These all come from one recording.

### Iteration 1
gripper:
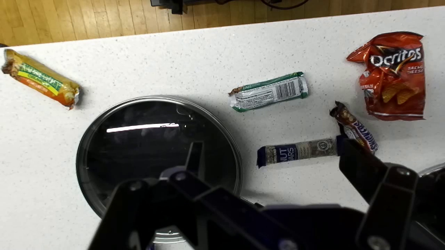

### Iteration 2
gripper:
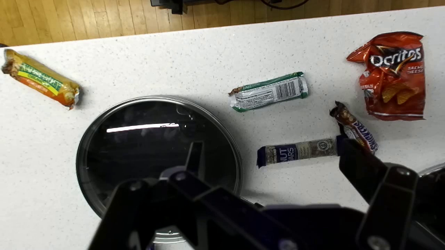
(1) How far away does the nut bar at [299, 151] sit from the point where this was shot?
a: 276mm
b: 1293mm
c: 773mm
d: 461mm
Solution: d
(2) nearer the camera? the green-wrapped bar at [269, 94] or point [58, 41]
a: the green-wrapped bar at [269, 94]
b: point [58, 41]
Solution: a
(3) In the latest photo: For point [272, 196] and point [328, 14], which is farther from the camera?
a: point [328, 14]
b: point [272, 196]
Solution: a
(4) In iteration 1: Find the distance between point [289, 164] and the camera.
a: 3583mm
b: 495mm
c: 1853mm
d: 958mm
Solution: b
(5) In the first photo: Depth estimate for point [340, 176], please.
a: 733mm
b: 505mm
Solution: b
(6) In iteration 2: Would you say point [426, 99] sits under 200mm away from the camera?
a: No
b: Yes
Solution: a
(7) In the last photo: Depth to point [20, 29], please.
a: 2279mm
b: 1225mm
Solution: b
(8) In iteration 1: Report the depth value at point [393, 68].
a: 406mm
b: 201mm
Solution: a
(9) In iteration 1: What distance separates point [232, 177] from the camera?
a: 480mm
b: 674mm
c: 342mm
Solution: a
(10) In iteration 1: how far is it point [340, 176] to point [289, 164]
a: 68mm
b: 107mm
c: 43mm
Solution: b
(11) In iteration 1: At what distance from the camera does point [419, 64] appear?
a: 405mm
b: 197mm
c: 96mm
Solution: a
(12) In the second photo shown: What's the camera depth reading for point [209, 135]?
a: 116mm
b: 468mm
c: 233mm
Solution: b
